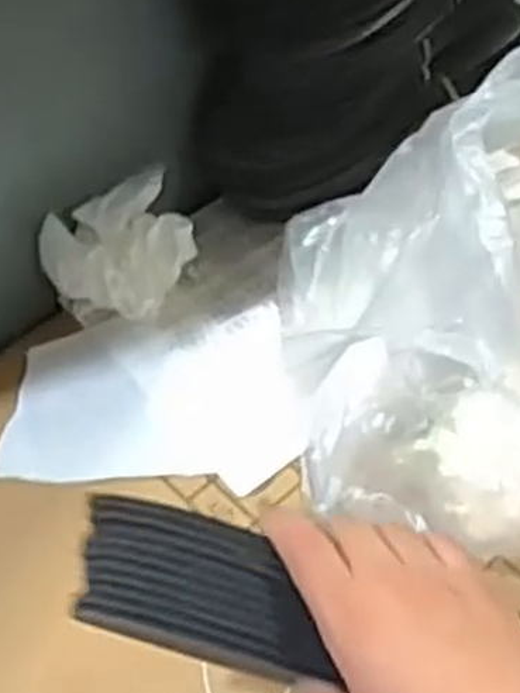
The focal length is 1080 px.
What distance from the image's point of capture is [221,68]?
2.244 ft

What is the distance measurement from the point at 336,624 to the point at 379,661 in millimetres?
20

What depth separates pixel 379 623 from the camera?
37.1 centimetres

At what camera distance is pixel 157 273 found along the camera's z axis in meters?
0.690

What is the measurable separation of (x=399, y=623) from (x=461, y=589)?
1.18 inches

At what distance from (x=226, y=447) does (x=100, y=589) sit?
18.7 centimetres

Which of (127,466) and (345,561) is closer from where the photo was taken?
(345,561)

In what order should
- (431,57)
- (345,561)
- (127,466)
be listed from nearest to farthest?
(345,561) < (127,466) < (431,57)

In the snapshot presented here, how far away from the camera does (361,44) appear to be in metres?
0.667

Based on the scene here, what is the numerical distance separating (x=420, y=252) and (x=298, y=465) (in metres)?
0.160

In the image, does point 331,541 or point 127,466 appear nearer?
point 331,541

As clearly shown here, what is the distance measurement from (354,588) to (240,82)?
39.8cm

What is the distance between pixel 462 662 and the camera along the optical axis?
1.177 ft

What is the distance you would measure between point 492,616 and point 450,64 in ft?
1.556

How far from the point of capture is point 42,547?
1.994ft

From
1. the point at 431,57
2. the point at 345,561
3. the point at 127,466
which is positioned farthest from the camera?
the point at 431,57

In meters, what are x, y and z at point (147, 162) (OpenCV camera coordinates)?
(-0.074, -0.121, 0.719)

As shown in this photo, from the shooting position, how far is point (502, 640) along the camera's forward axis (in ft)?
1.212

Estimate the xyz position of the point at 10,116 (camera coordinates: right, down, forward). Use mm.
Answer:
(-143, -133, 633)

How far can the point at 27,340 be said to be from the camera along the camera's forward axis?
716 mm

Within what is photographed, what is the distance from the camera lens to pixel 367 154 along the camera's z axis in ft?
2.370

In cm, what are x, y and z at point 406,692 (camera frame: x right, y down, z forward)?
(4.9, 11.5, 35.7)
